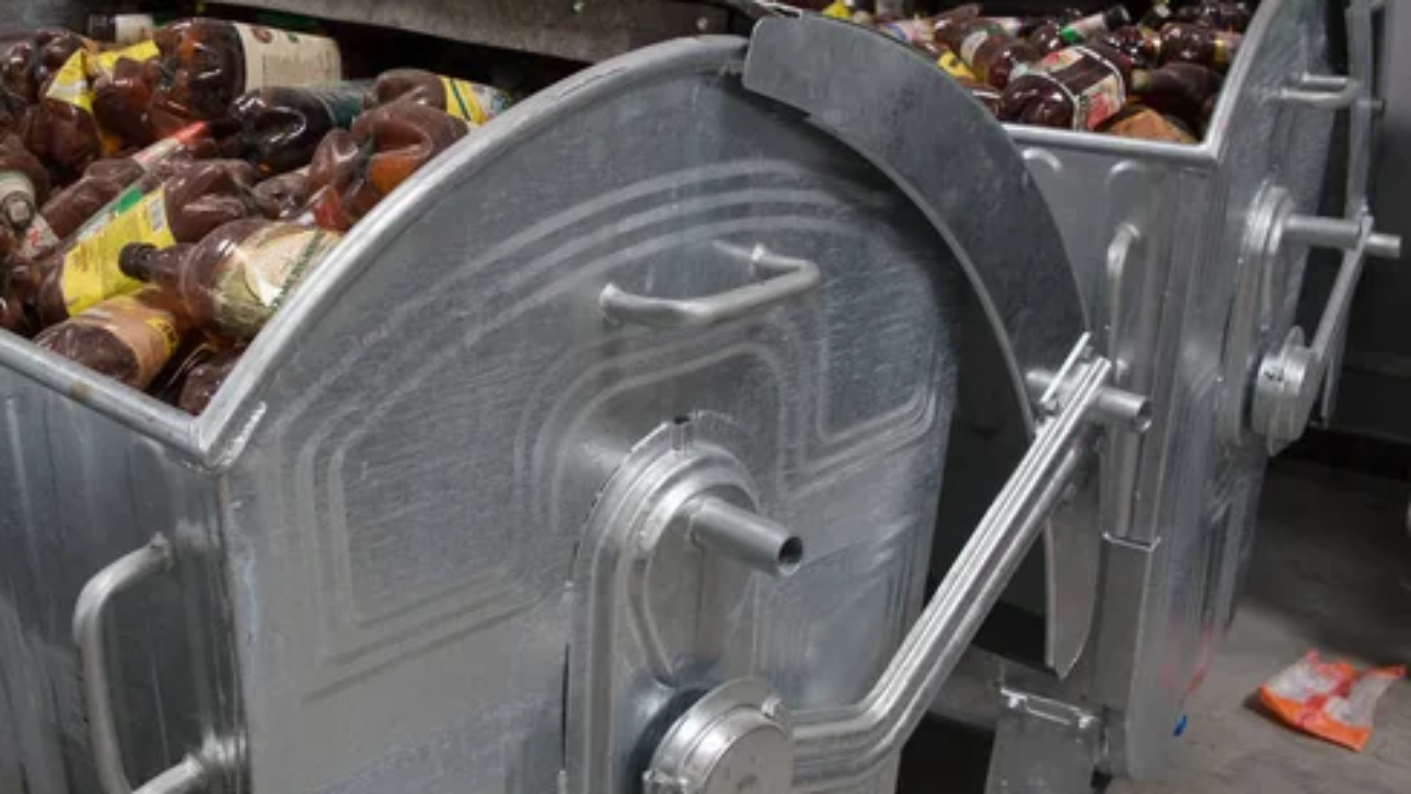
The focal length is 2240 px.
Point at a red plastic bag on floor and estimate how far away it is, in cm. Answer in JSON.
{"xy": [1328, 697], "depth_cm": 371.6}
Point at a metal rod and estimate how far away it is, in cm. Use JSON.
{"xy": [956, 601], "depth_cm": 228.9}
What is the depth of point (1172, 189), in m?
2.59
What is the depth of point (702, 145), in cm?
203.2
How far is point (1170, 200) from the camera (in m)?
2.60
